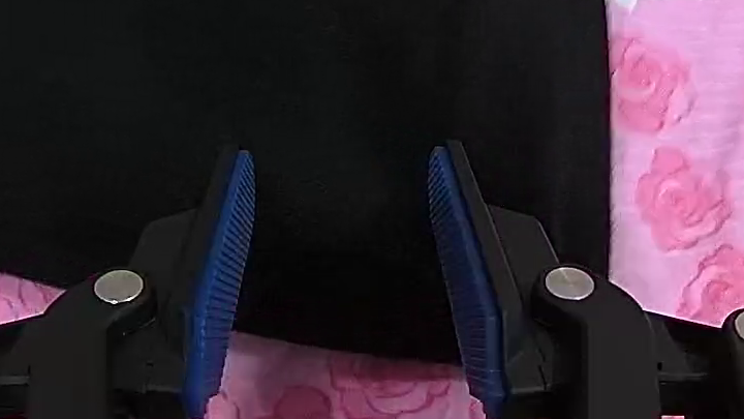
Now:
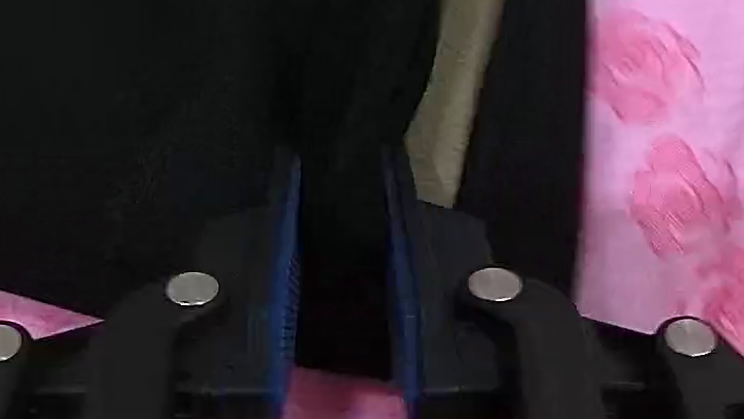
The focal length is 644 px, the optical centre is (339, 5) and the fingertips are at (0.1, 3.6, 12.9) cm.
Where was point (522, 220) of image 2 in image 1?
[556, 216]
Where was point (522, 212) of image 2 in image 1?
[556, 211]
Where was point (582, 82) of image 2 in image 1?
[608, 98]
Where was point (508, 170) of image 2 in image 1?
[541, 173]
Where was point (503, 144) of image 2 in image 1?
[535, 149]
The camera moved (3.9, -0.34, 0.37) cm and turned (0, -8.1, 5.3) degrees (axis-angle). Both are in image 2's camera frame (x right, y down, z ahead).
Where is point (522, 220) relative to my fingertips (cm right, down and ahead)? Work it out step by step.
In image 1: (556, 216)
Lens distortion: large, but it has little effect on this depth
Without the rotation = (556, 216) rotated by (0, 8.1, -5.3) degrees = (683, 203)
Parallax in x = 683 - 522 = 161 px
Pixels from centre = 683 - 339 = 344 px
Depth = (focal length × move right - pixels from centre × move ahead) / parallax = (644 × 3.9 - 344 × 0.37) / 161 = (2511.6 - 127.28) / 161 = 2384.32 / 161 = 14.8 cm
Right of the camera ≈ 4.5 cm
Down from the camera ≈ 5.3 cm
From the fingertips = (right, down, depth) - fingertips = (4.5, 5.3, 14.8) - (0.1, 3.6, 12.9) = (4.4, 1.7, 1.9) cm
If I closed now, would that point be between the fingertips? no
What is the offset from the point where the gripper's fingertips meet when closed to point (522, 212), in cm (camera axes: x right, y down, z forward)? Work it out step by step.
In image 1: (556, 211)
Lens distortion: large, but it has little effect on this depth
Without the rotation = (556, 211) rotated by (0, 8.1, -5.3) degrees = (683, 197)
Parallax in x = 683 - 522 = 161 px
Pixels from centre = 683 - 339 = 344 px
Depth = (focal length × move right - pixels from centre × move ahead) / parallax = (644 × 3.9 - 344 × 0.37) / 161 = (2511.6 - 127.28) / 161 = 2384.32 / 161 = 14.8 cm
Right of the camera ≈ 4.5 cm
Down from the camera ≈ 5.1 cm
From the fingertips = (right, down, depth) - fingertips = (4.5, 5.1, 14.8) - (0.1, 3.6, 12.9) = (4.4, 1.5, 1.9) cm
If I closed now, would that point be between the fingertips? no
